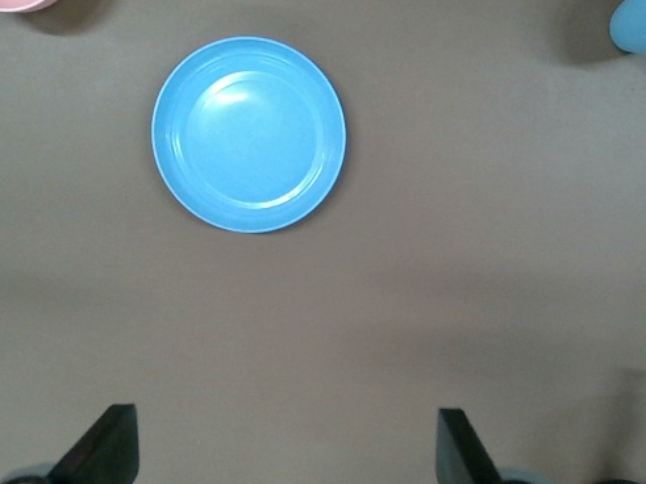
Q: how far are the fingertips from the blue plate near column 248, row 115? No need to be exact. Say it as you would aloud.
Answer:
Forty-two centimetres
